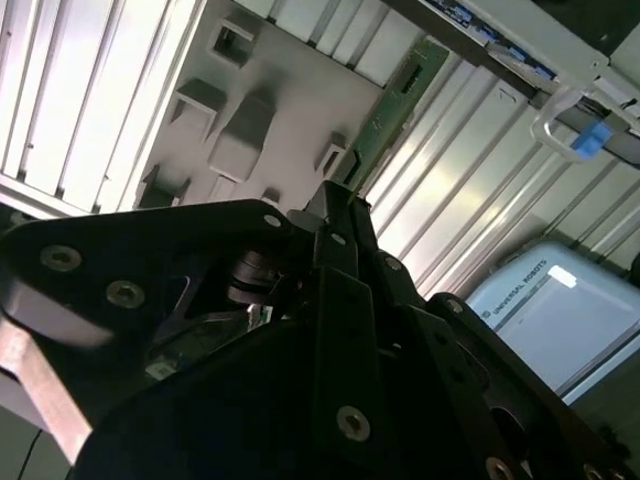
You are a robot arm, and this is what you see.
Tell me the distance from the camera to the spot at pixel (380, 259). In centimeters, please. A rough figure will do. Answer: 13
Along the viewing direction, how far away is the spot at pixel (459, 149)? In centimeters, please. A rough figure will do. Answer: 43
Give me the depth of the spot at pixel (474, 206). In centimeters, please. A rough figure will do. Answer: 47
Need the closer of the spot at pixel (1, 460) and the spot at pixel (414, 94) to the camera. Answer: spot at pixel (414, 94)
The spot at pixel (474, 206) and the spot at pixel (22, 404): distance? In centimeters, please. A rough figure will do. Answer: 45
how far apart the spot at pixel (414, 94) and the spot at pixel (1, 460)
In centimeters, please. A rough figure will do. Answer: 190
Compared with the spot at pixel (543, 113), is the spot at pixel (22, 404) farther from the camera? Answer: no
